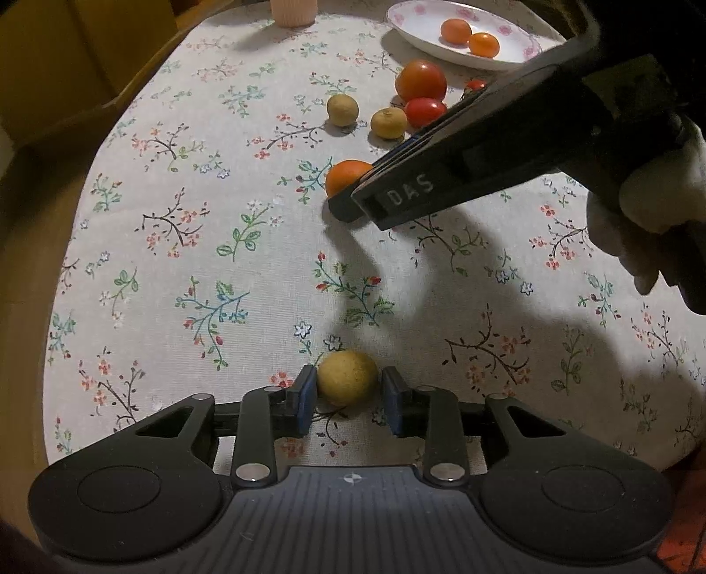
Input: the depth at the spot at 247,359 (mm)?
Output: Approximately 169 mm
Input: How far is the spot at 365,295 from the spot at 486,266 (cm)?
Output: Approximately 7.8 cm
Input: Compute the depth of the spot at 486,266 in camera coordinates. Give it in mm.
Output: Approximately 190 mm
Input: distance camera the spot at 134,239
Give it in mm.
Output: Approximately 190 mm
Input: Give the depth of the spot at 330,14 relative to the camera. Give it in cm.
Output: Approximately 32.2 cm
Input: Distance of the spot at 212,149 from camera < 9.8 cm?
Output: No
